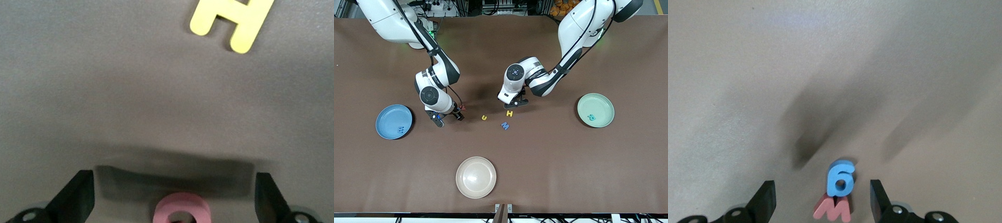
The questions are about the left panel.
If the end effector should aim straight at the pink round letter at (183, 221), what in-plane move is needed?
Pointing the fingers straight at the pink round letter at (183, 221) calls for a shift of 5 mm to the right and 19 mm down.
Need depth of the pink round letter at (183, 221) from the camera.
The pink round letter at (183, 221) appears at a camera distance of 160 mm.
